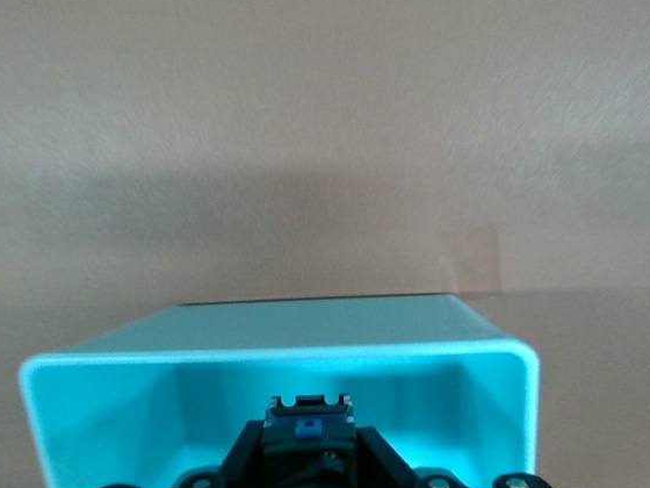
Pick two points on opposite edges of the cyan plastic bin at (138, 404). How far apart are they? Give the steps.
True span ≈ 14.2 cm
Edges: (28, 413), (536, 388)
Span in pixels = √((536 - 28)² + (413 - 388)²) = 509 px
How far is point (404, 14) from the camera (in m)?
0.167
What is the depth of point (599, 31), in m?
0.164
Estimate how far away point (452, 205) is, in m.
0.181
